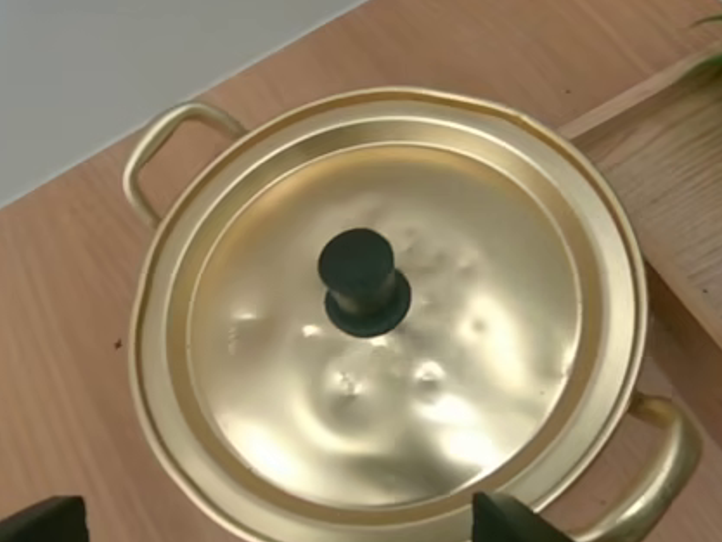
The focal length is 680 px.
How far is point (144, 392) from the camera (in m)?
0.23
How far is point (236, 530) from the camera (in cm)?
20.5
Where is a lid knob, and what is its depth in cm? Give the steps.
Position in the image: (367, 296)
Edges: (339, 235), (383, 333)
Size in pixels = sqrt((383 - 339)^2 + (333 - 235)^2) = 107 px
True size: about 3.4 cm
Distance = focal length * true size / size in pixels = 680 * 3.4 / 107 = 21.6 cm
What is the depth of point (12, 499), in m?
0.30
